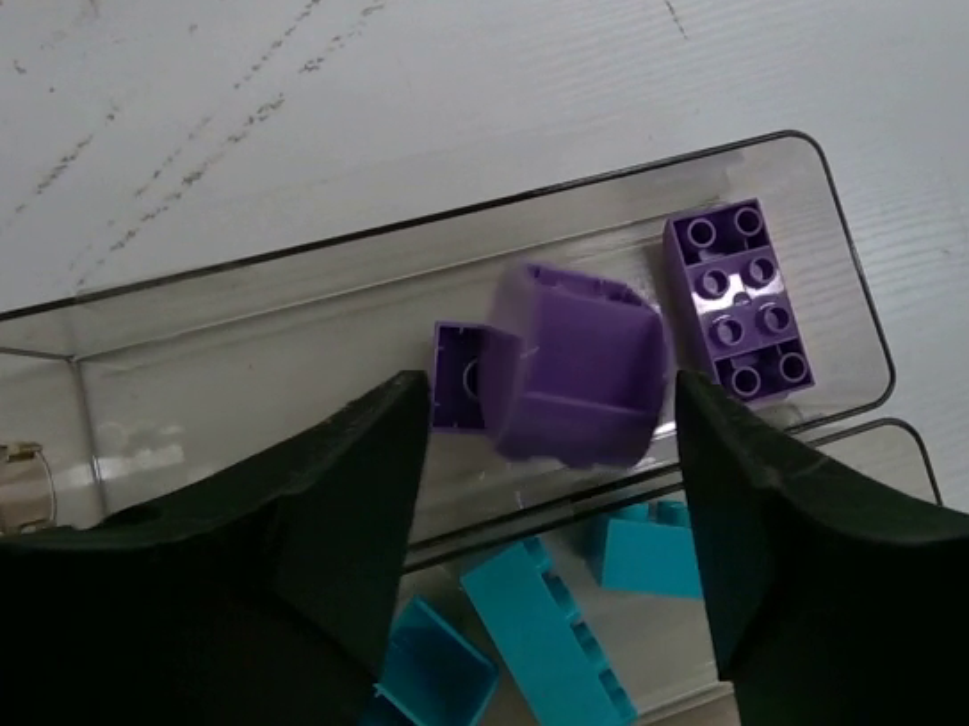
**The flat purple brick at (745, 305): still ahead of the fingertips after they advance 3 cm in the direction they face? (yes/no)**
yes

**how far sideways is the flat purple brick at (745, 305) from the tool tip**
right 2.3 in

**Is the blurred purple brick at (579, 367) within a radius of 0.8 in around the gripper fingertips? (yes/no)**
yes

